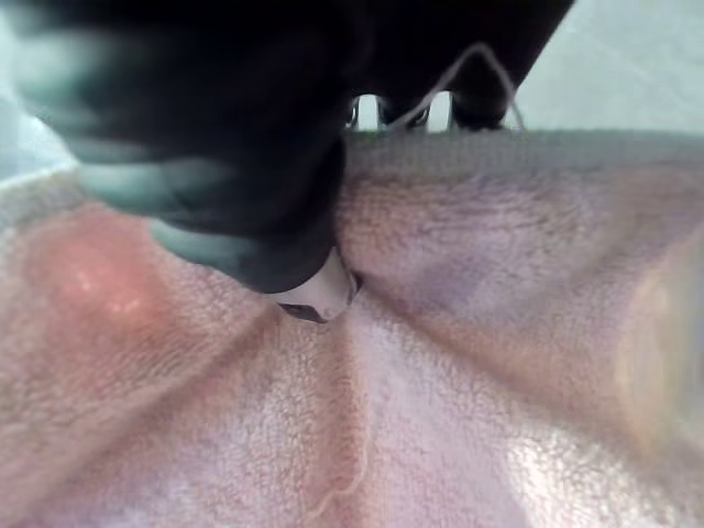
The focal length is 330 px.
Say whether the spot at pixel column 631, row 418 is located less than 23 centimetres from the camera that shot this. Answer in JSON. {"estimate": true}
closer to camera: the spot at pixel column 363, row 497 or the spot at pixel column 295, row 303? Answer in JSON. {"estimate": "spot at pixel column 295, row 303"}
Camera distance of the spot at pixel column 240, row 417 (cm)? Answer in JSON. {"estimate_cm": 11.2}
